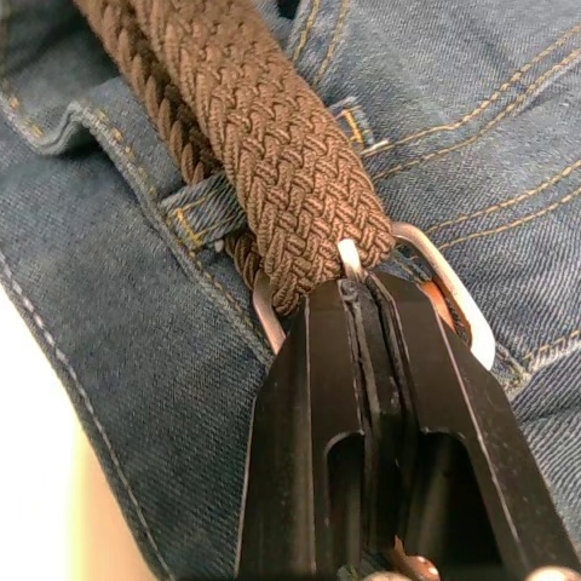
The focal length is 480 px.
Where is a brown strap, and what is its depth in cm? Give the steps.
Position in the image: (202, 61)
Edge pixels: (179, 161), (306, 83)
Span in pixels = √((306 − 179)² + (161 − 83)²) = 149 px
True span ≈ 3.3 cm
Distance = focal length × true span / span in pixels = 480 × 3.3 / 149 = 10.6 cm
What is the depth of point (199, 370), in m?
0.105
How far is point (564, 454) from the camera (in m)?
0.095
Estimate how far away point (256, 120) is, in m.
0.099
